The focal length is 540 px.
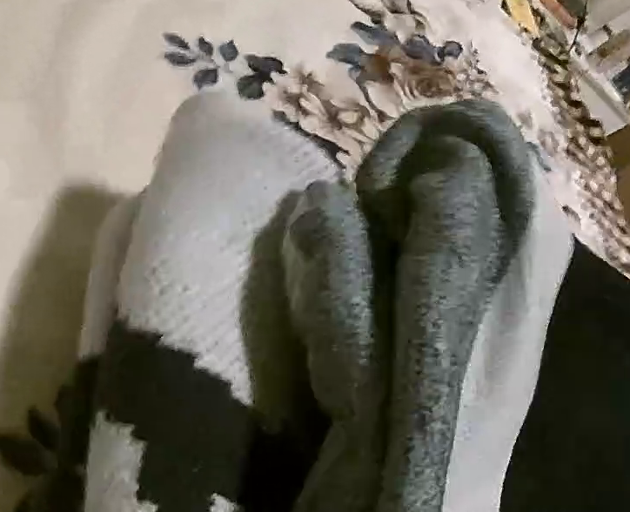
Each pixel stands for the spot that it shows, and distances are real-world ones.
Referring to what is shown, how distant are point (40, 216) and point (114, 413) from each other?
0.414 ft

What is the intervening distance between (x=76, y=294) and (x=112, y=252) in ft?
0.107

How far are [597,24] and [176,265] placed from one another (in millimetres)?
1406

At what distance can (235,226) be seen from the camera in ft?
0.426

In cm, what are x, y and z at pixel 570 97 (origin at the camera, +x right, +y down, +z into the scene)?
(35.6, -24.6, 68.2)

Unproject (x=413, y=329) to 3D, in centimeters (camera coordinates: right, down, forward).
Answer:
(2.0, 1.5, 10.6)

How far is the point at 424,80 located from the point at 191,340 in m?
0.381

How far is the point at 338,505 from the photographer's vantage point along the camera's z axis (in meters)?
0.093

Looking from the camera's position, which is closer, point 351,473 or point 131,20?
point 351,473

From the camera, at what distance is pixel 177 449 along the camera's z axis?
0.098 m

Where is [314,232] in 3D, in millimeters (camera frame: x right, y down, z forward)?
(0, -6, 127)

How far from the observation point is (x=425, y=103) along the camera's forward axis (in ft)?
1.357

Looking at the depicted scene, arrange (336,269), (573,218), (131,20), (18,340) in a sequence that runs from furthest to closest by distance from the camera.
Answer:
(573,218), (131,20), (18,340), (336,269)

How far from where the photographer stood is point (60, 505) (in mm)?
124

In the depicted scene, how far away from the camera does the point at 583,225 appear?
494 millimetres

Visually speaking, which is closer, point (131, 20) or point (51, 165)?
point (51, 165)

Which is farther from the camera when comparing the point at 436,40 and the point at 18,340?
the point at 436,40

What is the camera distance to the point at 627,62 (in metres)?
1.044

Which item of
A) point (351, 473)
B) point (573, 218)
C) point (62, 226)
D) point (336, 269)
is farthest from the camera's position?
point (573, 218)

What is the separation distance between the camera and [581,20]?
1105mm

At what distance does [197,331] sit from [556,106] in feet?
2.133

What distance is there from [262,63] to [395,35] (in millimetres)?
180

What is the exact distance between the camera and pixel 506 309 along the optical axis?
0.128m
